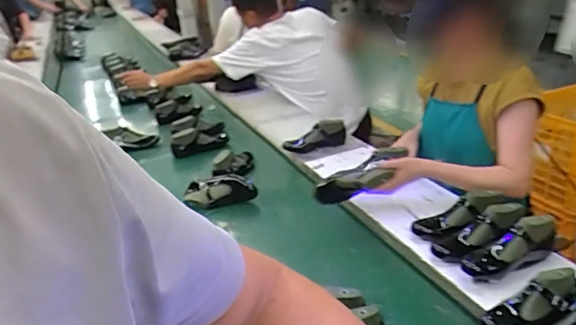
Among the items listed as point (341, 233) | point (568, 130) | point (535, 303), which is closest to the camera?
point (535, 303)

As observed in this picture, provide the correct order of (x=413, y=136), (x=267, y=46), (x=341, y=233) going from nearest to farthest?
(x=341, y=233) < (x=413, y=136) < (x=267, y=46)

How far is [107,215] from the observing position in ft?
0.779

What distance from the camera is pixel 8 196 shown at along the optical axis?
208 mm

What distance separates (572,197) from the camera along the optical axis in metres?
1.989

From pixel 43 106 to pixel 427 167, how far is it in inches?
44.86

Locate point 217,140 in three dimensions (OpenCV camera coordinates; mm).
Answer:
(-285, -89, 2037)

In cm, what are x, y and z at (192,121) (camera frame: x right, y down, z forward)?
(-39.2, -16.8, 205.6)

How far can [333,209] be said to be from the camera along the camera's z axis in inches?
56.96

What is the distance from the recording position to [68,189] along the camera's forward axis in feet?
0.747

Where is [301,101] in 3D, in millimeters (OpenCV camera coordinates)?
(65, -295, 2428)

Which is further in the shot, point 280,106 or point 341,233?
point 280,106

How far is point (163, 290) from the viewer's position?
0.929 feet

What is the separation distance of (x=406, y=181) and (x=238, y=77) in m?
1.522

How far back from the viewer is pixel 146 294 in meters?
0.279

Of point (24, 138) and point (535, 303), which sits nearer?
point (24, 138)

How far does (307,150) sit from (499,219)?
32.50 inches

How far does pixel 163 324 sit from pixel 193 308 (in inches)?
0.77

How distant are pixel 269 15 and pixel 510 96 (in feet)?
6.201

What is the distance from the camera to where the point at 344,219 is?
1.414 meters

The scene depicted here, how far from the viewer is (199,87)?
2906 mm

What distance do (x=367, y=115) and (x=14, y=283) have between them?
7.056 feet

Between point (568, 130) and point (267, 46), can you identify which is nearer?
point (568, 130)
